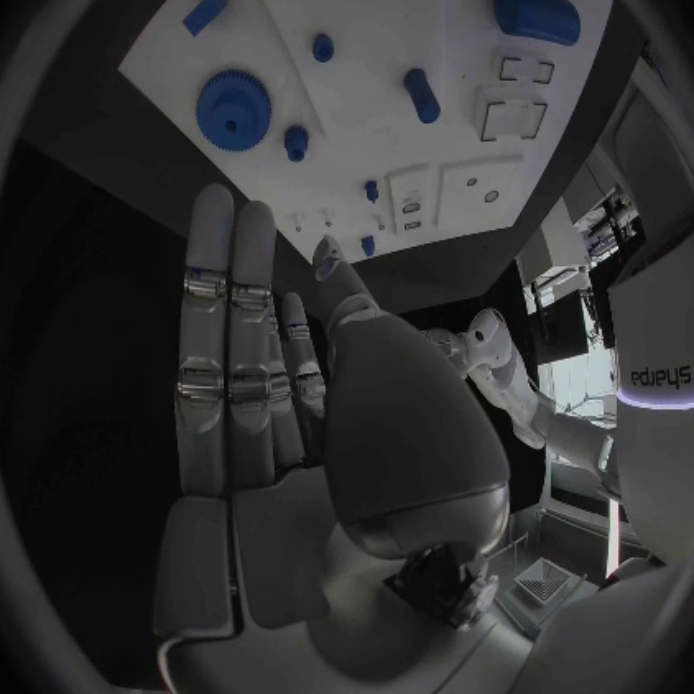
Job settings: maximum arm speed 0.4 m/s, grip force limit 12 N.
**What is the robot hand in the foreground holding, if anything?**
Nothing, it's empty

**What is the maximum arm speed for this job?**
0.4 m/s

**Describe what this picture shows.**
A grey robot hand with its fingers extended is seen from its wrist, with a white board carrying various parts in front of it and another robot arm to the right.

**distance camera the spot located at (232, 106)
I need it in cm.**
10.8 cm.

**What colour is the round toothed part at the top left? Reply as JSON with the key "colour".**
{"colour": "blue"}

